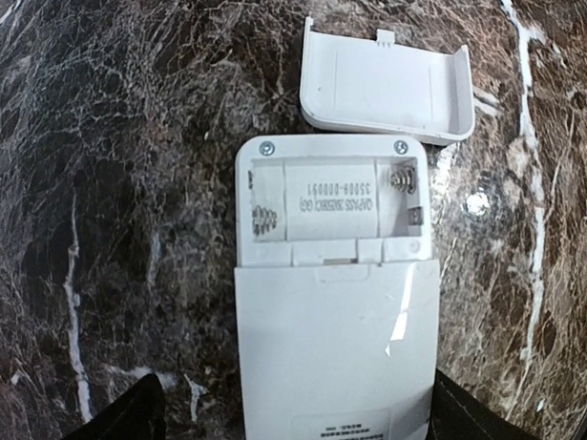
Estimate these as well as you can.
From the viewpoint of this photo, pixel <326, 270> is 3.3in away.
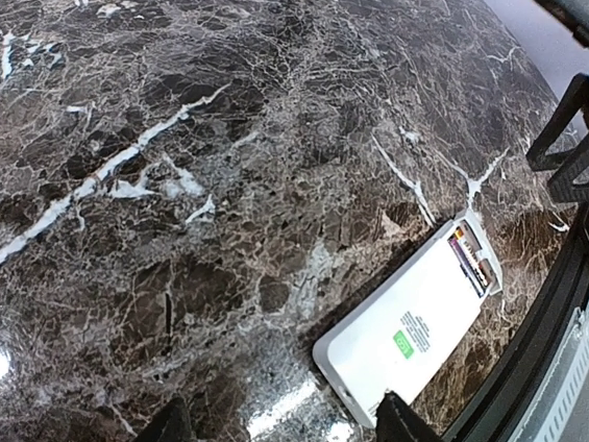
From the viewpoint of this photo, pixel <569, 60> is 18.5in away.
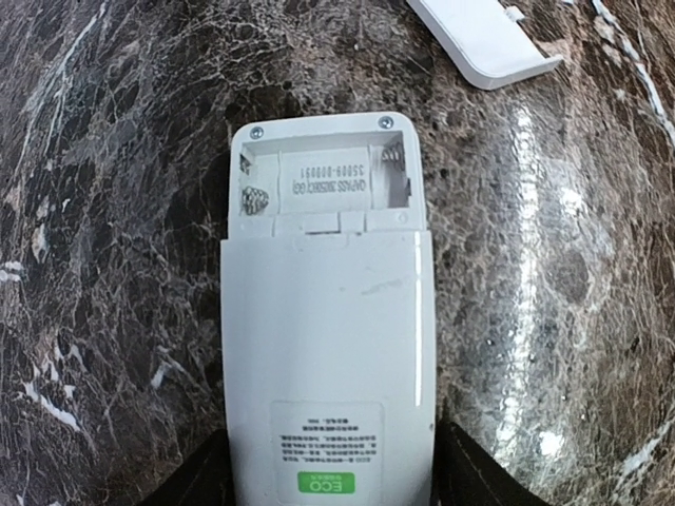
From the viewpoint of this photo, pixel <322, 166> is 3.9in away.
